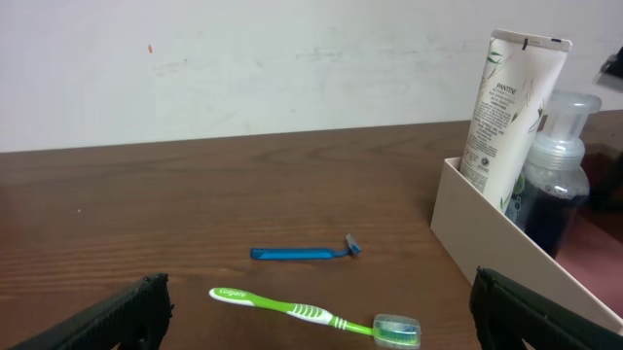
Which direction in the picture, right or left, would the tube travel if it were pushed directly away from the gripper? right
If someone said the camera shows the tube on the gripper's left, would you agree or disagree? disagree
